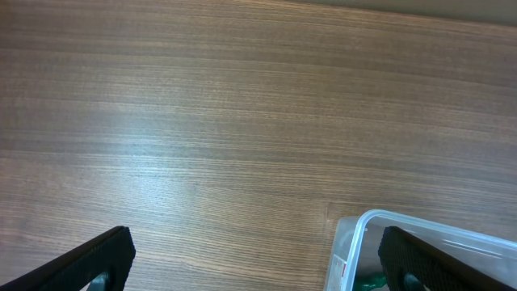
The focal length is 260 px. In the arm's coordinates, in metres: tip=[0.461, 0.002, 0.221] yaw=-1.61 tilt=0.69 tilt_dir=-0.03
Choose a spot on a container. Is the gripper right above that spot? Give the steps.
Container: pixel (485, 251)
Where the gripper would land: (260, 218)
Error right in the image ≈ 0.272 m
Error up in the image ≈ -0.039 m
Image right, in the arm's axes = (cos(yaw), sin(yaw)) = (cos(-1.61), sin(-1.61)) = (-0.039, -0.999)
Image up, in the arm's axes = (-sin(yaw), cos(yaw)) = (0.999, -0.039)
Move = error right × image right + error up × image up = 0.272 × (-0.039, -0.999) + (-0.039) × (0.999, -0.039) = (-0.050, -0.270) m
Goal = tip + move = (0.461, 0.002) + (-0.050, -0.270) = (0.411, -0.268) m
Length of the move = √((-0.050)² + (-0.270)²) = 0.275 m
Lined up (within 0.02 m)? 0.275 ≥ 0.02, so no
